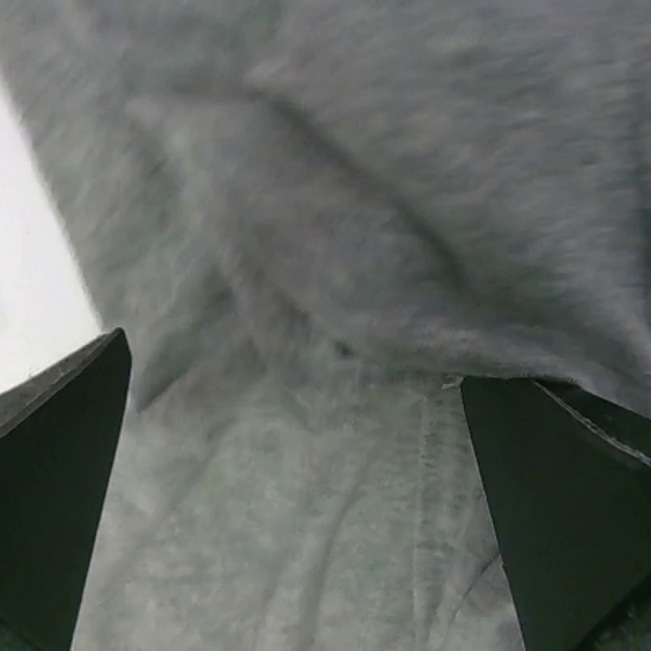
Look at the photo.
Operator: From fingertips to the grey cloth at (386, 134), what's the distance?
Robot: 5.4 centimetres
